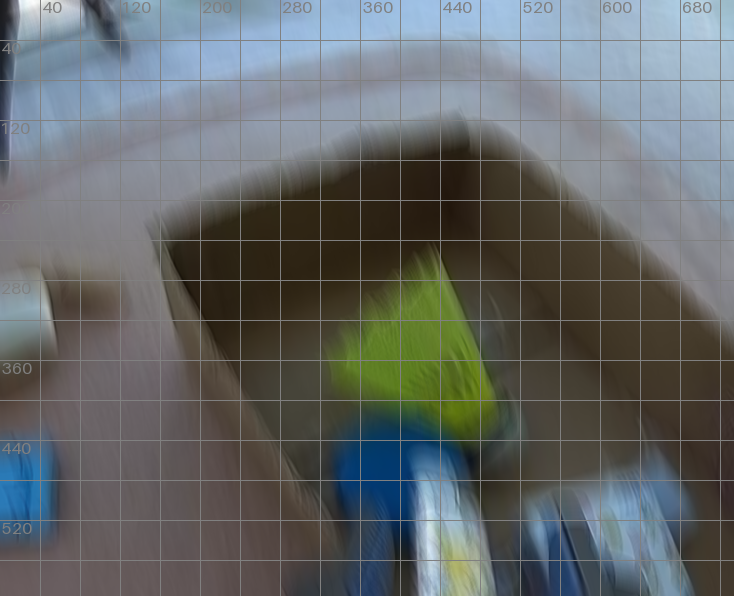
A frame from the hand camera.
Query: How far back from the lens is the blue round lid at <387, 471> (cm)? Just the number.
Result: 20.5
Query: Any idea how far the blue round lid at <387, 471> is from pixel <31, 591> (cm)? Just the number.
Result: 15.0
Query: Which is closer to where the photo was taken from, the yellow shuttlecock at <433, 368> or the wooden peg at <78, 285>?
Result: yellow shuttlecock
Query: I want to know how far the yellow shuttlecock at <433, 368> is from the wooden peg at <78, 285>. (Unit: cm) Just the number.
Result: 17.8
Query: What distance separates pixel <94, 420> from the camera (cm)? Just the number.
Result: 22.5
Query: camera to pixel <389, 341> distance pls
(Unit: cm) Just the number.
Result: 20.4
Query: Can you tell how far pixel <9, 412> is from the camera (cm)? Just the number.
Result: 22.2
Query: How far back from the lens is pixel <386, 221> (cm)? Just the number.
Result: 28.7
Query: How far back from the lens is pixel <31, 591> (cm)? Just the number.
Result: 17.3
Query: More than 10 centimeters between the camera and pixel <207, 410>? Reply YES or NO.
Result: YES
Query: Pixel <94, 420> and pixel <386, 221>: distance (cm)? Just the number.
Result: 16.7
